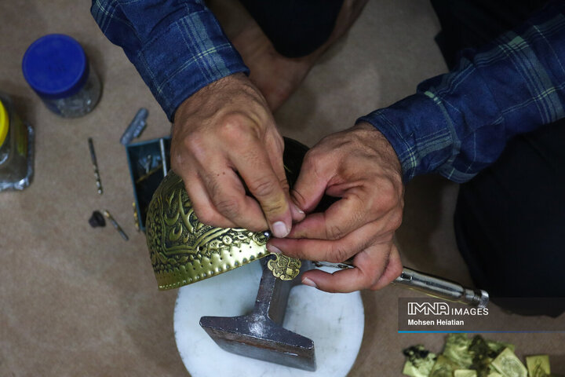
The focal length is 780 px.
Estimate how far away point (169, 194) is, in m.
0.60
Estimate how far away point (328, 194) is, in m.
0.59
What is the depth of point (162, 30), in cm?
59.8
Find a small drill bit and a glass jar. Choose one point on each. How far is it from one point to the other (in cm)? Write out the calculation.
Small drill bit: at (95, 166), depth ≈ 87.9 cm
Glass jar: at (61, 75), depth ≈ 81.6 cm
Offset across the image ≈ 9.5 cm
Depth offset = 87.9 − 81.6 = 6.3 cm
Distance = √(offset across the image² + depth offset²) = √(9.5² + 6.3²) = 11.4 cm
